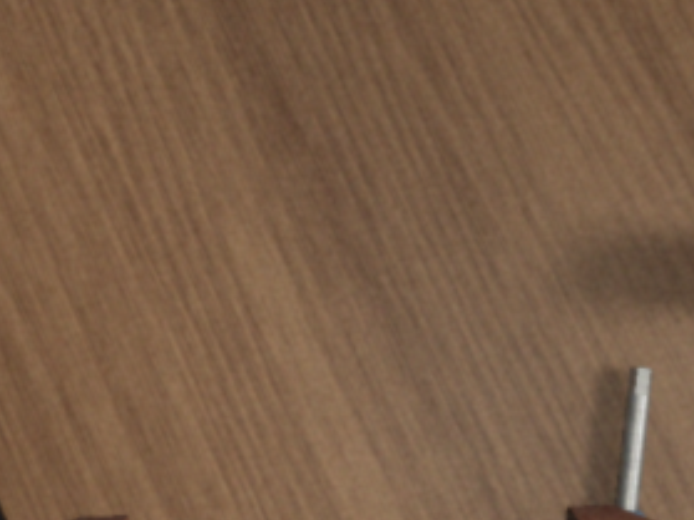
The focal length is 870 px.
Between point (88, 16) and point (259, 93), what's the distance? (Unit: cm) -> 7.7 centimetres.
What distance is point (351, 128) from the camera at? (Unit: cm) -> 34.4 centimetres.
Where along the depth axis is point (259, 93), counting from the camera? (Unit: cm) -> 35.0 centimetres.
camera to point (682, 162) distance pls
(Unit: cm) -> 33.1 centimetres.
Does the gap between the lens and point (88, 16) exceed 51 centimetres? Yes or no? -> No.
